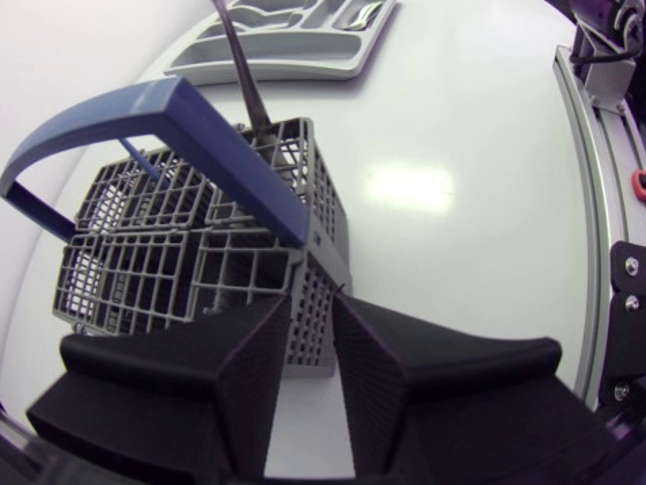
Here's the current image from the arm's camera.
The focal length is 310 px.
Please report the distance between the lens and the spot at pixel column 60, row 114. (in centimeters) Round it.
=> 8 cm from the camera.
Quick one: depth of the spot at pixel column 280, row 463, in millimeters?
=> The spot at pixel column 280, row 463 sits about 203 mm away.
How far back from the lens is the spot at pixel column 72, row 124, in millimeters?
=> The spot at pixel column 72, row 124 sits about 74 mm away.
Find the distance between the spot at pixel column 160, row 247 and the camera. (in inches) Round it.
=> Depth: 7 in.
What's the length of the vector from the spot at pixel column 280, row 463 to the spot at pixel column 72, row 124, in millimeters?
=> Approximately 262 mm.
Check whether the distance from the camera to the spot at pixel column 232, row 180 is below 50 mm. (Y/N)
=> N.
